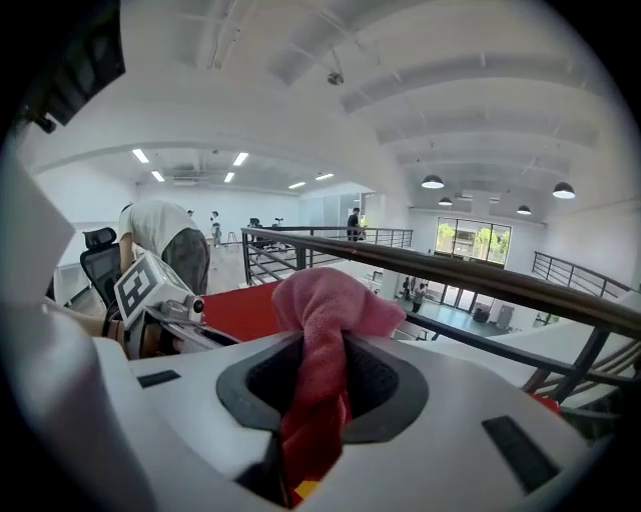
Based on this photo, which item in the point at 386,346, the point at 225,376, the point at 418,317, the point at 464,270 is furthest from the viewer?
the point at 418,317

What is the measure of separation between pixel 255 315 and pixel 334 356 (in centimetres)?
52.5

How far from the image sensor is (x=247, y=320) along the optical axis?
479 millimetres

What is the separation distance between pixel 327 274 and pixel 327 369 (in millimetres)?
68

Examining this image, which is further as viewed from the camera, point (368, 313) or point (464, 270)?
point (464, 270)

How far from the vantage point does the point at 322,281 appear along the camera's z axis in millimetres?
116

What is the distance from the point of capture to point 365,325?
104 mm

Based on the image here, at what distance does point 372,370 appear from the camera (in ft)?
0.22

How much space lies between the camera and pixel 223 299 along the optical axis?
57.9 centimetres

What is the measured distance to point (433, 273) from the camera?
40.3 cm

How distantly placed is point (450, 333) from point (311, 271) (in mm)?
557

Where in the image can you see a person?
[160, 235]

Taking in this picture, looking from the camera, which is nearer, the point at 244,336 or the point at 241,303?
the point at 244,336

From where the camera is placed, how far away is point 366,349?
0.241ft

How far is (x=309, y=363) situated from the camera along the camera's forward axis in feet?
0.27

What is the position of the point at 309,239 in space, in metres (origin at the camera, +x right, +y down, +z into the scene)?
(-0.076, -0.099, 0.843)

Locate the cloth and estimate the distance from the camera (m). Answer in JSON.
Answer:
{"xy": [327, 300], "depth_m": 0.104}

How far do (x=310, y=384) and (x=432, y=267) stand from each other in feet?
1.56

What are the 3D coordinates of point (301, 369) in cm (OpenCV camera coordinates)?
(-1.4, 7.3, 8.4)
